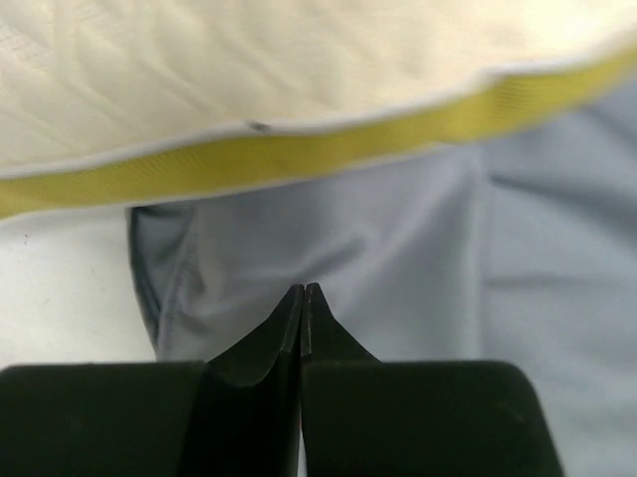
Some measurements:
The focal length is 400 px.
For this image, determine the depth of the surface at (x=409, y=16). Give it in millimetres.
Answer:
Around 66 millimetres.
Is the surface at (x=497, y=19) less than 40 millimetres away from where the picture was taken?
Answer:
No.
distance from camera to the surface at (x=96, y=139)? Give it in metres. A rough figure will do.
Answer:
Around 0.08 metres.
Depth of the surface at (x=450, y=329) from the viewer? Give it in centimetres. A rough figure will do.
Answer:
Around 17 centimetres.
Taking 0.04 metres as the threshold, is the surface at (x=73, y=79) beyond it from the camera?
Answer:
Yes.
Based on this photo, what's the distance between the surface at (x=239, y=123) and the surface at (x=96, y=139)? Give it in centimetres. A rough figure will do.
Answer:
Around 3 centimetres.
